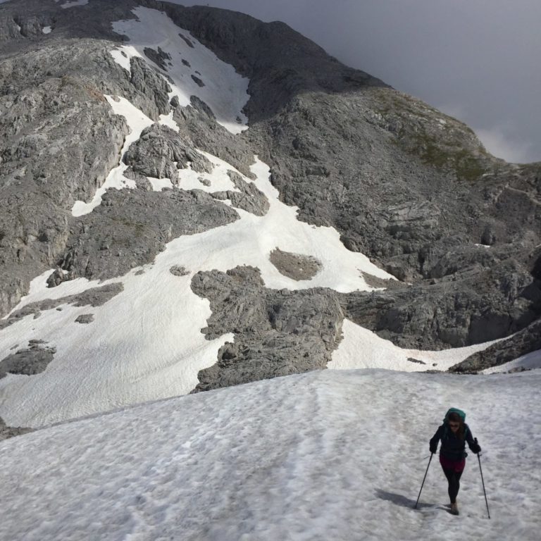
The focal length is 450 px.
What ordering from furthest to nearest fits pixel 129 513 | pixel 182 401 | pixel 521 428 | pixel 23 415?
pixel 23 415 → pixel 182 401 → pixel 521 428 → pixel 129 513

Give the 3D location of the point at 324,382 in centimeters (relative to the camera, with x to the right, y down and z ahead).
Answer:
(240, 500, 2025)

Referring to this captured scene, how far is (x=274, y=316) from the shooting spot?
2130 inches

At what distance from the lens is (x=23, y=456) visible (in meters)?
18.8

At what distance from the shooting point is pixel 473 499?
1052cm

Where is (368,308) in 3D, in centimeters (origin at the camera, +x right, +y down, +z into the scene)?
(1268, 486, 5872)

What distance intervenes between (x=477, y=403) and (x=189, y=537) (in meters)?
12.5

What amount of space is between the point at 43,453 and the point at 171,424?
5362 mm

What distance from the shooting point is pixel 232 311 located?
5341 cm

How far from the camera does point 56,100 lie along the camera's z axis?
262 ft

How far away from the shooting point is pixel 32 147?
237ft

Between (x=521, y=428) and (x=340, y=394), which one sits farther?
(x=340, y=394)

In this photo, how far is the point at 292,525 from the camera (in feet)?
31.7

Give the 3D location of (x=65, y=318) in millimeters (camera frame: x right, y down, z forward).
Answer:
(-23644, 5575, 52562)

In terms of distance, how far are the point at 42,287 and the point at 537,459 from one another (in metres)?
60.5

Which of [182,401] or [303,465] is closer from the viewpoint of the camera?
[303,465]

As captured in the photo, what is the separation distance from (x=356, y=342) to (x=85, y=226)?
42.5m

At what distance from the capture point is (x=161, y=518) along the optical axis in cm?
1136

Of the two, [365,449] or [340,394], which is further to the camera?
[340,394]

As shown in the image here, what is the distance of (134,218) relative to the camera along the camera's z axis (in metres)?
69.7

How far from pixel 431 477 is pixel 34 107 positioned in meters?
87.6

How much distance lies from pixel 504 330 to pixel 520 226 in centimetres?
3373

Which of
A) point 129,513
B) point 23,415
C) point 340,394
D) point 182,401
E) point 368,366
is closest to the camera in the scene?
point 129,513
